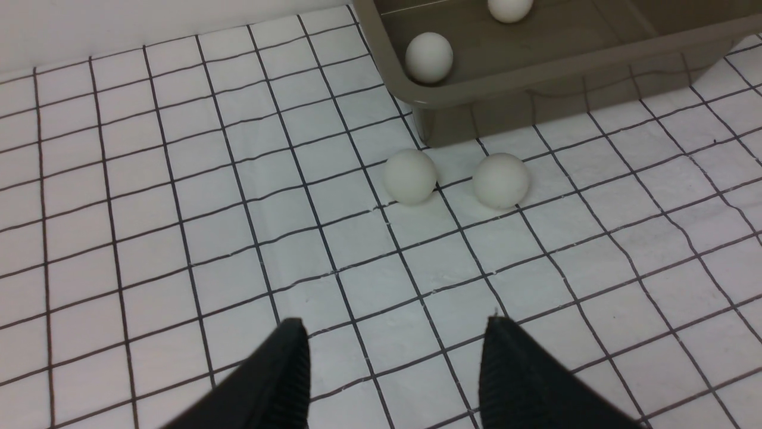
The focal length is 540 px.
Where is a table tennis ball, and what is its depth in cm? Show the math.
Location: (430, 49)
Opposite edges: (405, 58), (452, 58)
Size in pixels = 452 − 405 = 47 px
Physical size ≈ 4.0 cm
Distance from the camera = focal length × physical size ÷ size in pixels = 540 × 4.0 ÷ 47 = 46.0 cm
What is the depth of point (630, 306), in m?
0.365
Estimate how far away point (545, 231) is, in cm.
39.5
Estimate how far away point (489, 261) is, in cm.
38.2
